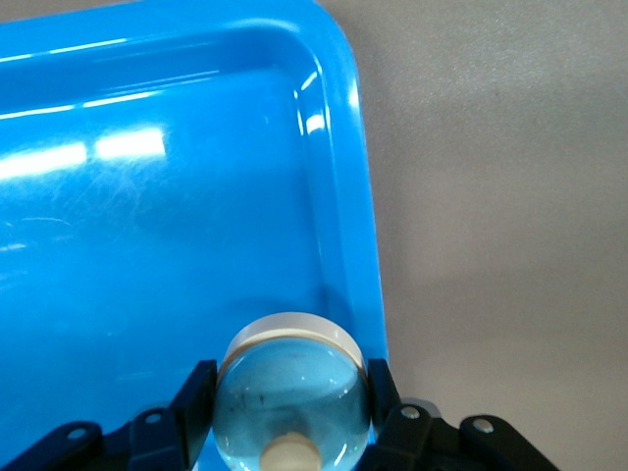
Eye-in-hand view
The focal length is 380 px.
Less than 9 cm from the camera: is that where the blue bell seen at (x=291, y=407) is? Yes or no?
no

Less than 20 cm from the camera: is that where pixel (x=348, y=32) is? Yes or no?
yes

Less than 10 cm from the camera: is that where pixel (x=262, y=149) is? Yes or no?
no

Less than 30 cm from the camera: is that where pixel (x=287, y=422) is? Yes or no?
yes

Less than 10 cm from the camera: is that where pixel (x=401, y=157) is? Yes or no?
no

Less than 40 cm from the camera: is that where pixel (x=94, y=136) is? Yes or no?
yes

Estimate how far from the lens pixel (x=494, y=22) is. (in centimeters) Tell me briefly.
It's 16.3 cm away.

